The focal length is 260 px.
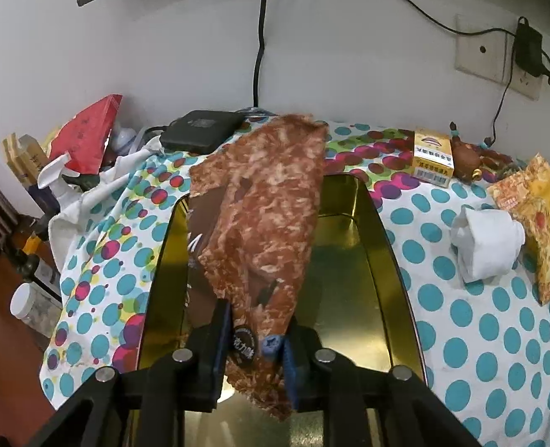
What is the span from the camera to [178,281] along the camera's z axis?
186 mm

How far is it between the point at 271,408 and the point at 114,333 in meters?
0.169

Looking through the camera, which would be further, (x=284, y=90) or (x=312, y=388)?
(x=284, y=90)

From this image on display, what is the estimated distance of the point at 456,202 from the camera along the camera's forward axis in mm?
234

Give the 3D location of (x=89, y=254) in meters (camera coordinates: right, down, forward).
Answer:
(-0.240, 0.038, 0.267)

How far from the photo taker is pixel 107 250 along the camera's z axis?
250 millimetres

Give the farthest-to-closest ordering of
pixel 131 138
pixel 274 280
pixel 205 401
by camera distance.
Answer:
pixel 131 138 > pixel 274 280 > pixel 205 401

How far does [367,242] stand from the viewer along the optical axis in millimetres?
197

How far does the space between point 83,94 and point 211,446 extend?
0.692 metres

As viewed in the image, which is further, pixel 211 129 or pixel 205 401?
pixel 211 129

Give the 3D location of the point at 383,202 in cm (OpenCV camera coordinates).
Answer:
(11.3, -2.2, 24.7)

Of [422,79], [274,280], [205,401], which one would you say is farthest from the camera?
[422,79]

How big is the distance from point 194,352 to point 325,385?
4.4 centimetres

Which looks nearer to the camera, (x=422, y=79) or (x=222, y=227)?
(x=222, y=227)

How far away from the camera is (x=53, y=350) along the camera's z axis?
0.166 m

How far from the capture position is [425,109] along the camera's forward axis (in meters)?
0.309

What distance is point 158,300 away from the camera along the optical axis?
0.522 ft

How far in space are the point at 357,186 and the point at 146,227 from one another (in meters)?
0.224

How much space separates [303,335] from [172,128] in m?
0.392

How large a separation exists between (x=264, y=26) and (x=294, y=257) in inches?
13.89

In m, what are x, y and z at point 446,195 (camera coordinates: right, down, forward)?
(0.196, -0.034, 0.243)

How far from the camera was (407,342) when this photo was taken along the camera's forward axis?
0.121 meters

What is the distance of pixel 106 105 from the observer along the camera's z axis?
384 millimetres
